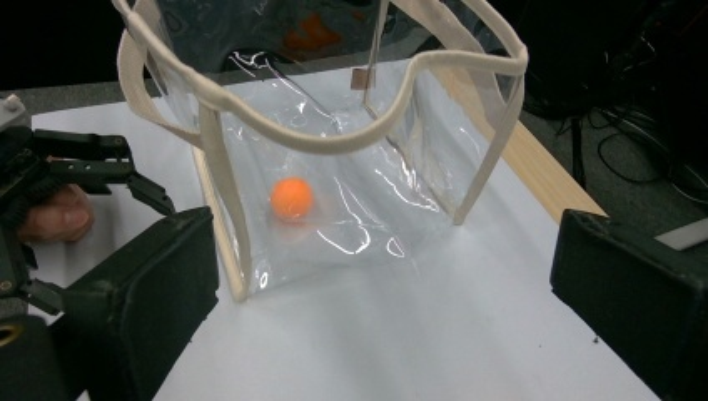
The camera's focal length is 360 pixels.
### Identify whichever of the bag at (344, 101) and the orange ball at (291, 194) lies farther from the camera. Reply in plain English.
The more distant is the bag.

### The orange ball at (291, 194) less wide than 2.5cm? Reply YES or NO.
NO.

